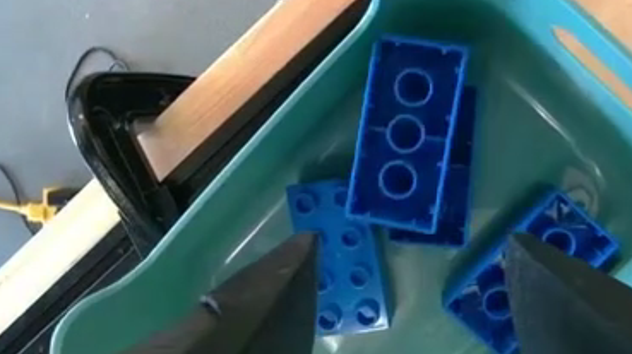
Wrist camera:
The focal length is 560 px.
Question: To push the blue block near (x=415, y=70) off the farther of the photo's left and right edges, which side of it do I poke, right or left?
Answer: Right

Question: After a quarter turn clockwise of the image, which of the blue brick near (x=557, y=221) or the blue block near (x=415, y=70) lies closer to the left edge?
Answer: The blue brick

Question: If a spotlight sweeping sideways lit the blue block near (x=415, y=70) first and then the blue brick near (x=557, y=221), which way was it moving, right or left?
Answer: Right

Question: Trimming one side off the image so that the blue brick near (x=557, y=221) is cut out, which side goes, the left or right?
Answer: Right

